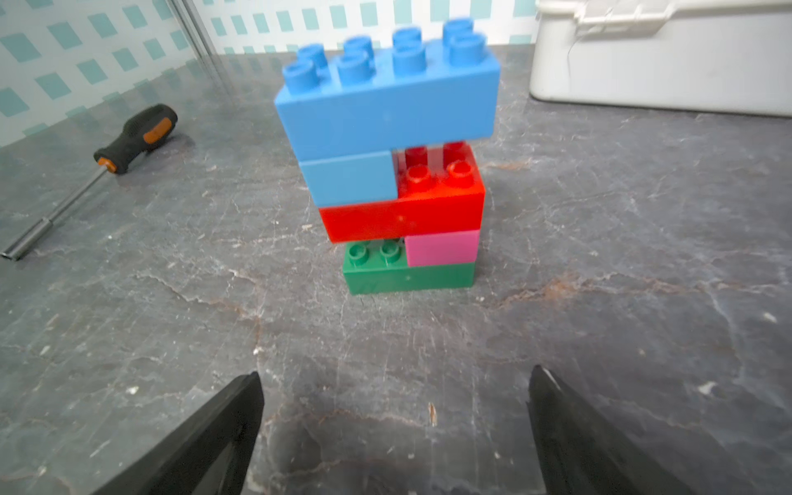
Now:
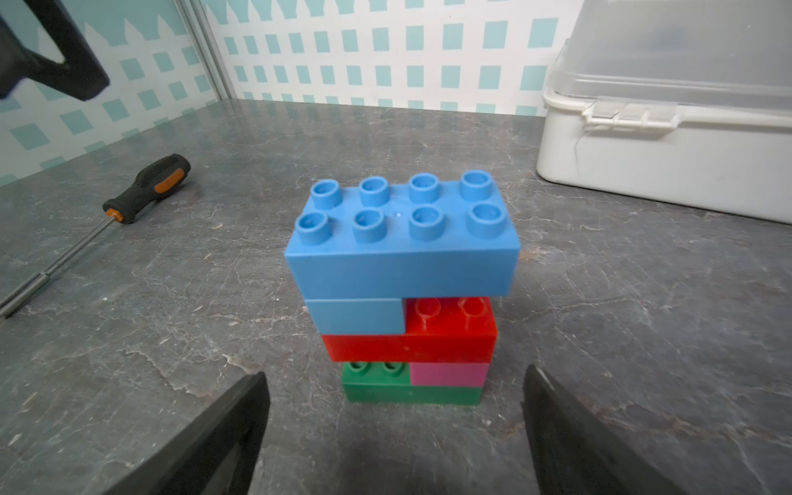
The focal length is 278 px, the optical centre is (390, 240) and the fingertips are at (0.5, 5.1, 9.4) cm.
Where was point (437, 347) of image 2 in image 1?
[429, 215]
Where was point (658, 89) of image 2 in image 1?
out of view
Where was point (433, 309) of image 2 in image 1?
[423, 174]
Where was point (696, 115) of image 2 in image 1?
[690, 2]
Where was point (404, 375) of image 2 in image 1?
[401, 259]
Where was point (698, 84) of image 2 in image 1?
out of view
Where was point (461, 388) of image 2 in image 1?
[455, 265]
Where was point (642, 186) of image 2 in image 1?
[634, 93]
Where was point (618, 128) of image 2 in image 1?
[611, 28]
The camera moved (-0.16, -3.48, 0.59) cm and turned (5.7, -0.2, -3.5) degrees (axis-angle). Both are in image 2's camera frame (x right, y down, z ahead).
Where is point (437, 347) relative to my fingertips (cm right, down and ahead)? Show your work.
In image 1: (429, 215)
Lens distortion: small
Corrected for the turn = (429, 215) rotated by (-5.7, 0.2, 3.5) degrees = (430, 245)
Parallax in y = 245 − 347 = -102 px
Pixels from centre = 245 − 240 = 5 px
Depth = (focal length × move down − pixels from centre × move ahead) / parallax = (278 × (-3.48) − 5 × 0.59) / (-102) = (-967.44 − 2.95) / (-102) = -970.39 / (-102) = 9.5 cm
Right of the camera ≈ 1.6 cm
Down from the camera ≈ 3.4 cm
Offset = (right, down, depth) − fingertips = (1.6, 3.4, 9.5) − (0.5, 5.1, 9.4) = (1.1, -1.7, 0.1) cm
Is that point where the fingertips would close? maybe
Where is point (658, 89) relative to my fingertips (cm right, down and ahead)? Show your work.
In image 1: out of view, so can't triangulate
Estimated depth ≈ 18.6 cm
Right of the camera ≈ 18.0 cm
Down from the camera ≈ -9.4 cm
Offset = (right, down, depth) − fingertips = (18.0, -9.4, 18.6) − (0.5, 5.1, 9.4) = (17.5, -14.5, 9.2) cm
Is that point where the fingertips would close? no
